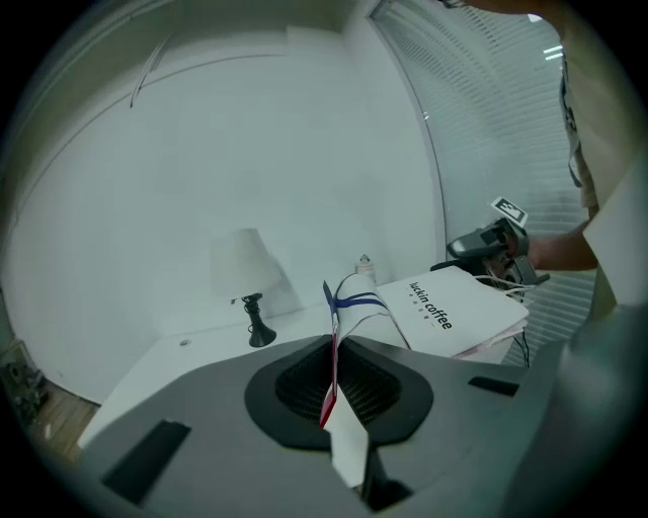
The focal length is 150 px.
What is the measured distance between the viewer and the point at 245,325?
0.590 meters

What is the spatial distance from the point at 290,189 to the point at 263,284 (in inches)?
16.03

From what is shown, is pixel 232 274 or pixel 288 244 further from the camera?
pixel 288 244

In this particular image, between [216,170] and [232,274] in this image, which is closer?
[232,274]

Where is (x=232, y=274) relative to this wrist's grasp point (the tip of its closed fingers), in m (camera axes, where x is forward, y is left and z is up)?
(0.295, 0.296, 0.004)

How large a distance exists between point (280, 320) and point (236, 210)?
0.492m

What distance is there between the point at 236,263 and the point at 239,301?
0.278m

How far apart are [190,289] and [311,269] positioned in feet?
1.782

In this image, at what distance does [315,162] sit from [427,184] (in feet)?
1.594

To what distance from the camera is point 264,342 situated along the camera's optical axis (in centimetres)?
47.0

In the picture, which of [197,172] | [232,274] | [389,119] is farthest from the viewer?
[389,119]

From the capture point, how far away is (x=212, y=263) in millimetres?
406

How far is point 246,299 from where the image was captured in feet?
1.539

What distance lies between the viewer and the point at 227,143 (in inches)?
19.41

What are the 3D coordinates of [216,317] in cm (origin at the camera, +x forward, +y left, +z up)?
(56.2, 50.5, -26.3)

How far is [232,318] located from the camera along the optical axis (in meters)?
0.586

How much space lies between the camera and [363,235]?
28.61 inches

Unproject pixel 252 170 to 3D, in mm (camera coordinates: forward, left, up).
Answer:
(547, 323, 364)

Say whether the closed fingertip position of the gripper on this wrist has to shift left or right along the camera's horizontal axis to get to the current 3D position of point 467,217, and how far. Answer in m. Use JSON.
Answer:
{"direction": "right", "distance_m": 0.444}

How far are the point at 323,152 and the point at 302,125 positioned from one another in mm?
169

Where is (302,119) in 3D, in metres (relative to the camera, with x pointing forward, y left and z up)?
(0.573, 0.134, 0.653)

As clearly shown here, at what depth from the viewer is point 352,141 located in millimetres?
655

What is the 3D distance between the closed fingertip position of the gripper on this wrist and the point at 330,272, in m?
0.592

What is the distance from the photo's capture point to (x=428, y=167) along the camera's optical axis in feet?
1.595

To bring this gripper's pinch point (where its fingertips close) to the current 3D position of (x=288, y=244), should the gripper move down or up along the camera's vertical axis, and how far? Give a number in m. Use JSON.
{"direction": "up", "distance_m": 0.110}

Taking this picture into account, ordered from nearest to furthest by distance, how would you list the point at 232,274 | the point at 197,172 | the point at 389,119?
the point at 232,274, the point at 197,172, the point at 389,119

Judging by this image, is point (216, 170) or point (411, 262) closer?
point (216, 170)
